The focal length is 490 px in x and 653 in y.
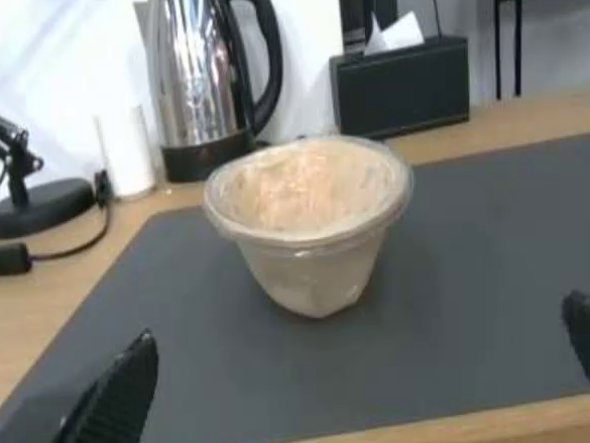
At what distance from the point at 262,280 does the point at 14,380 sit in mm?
183

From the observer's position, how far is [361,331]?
31.0cm

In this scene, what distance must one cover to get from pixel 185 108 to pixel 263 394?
19.89 inches

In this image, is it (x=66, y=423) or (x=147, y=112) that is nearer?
(x=66, y=423)

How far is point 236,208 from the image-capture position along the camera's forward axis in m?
0.40

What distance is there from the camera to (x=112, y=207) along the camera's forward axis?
2.331 feet

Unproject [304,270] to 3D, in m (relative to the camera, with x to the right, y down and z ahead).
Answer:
(0.006, 0.024, 0.301)

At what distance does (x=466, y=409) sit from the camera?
228mm

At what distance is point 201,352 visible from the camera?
0.32m

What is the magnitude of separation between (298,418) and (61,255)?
40.2 centimetres

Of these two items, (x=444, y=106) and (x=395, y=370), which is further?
(x=444, y=106)

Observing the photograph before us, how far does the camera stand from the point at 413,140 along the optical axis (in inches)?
28.10

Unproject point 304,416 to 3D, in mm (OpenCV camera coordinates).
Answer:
(5, 77, 249)

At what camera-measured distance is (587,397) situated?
218mm

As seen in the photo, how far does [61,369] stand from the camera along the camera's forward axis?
33.8 centimetres

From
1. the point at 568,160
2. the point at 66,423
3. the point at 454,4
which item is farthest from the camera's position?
the point at 454,4

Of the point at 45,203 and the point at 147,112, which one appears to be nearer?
the point at 45,203

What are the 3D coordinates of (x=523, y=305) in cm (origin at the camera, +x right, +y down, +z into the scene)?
(14.7, 4.1, 30.5)

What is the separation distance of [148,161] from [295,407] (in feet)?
1.74

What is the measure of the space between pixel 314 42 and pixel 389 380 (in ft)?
2.10

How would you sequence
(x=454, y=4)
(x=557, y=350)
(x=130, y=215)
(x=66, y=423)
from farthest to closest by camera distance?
(x=454, y=4), (x=130, y=215), (x=557, y=350), (x=66, y=423)

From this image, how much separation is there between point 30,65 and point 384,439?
0.85 meters

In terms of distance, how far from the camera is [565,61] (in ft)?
9.41
